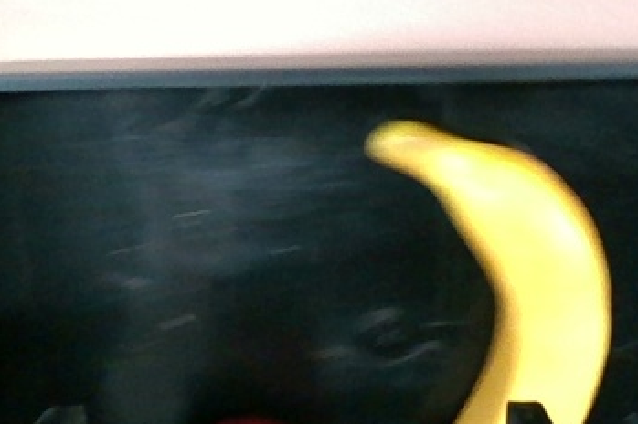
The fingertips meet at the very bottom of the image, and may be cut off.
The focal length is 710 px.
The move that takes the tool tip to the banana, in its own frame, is 7.5 cm right, 2.6 cm up and 8.5 cm forward.
